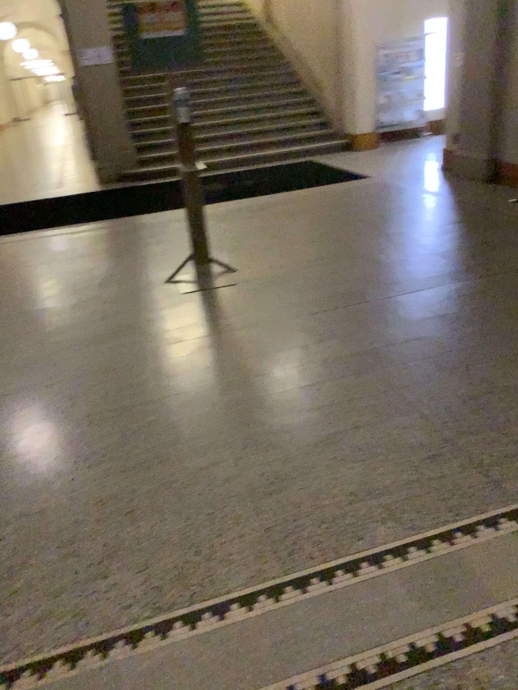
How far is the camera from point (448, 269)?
3.92m

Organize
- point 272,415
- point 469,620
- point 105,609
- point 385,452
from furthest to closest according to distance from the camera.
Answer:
1. point 272,415
2. point 385,452
3. point 105,609
4. point 469,620

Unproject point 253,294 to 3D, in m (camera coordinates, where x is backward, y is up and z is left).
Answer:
(-3.83, 0.29, 0.03)

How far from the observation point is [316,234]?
4.96m

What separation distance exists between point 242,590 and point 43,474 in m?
1.04

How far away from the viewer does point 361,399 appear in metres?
2.53

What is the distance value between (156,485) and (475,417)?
1.29m

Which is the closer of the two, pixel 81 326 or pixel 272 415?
pixel 272 415

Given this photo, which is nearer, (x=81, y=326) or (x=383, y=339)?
(x=383, y=339)

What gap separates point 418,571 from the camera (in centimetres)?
166

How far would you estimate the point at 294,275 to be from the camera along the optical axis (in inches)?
161

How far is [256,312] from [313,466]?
1.54 metres

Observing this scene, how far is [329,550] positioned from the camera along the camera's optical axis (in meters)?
1.76

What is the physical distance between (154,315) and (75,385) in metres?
0.88

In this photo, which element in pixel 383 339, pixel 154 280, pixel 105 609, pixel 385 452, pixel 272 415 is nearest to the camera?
pixel 105 609

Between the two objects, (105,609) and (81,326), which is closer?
(105,609)

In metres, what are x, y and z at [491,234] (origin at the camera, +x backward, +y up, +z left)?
(-4.53, 0.82, -1.85)

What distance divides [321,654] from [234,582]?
0.34 meters

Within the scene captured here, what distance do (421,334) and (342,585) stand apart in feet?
5.60

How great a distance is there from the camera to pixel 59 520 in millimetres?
2004

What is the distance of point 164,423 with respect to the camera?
8.22 ft

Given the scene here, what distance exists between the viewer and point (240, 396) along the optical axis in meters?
2.65

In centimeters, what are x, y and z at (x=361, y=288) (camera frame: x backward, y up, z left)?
(-374, 32, -68)
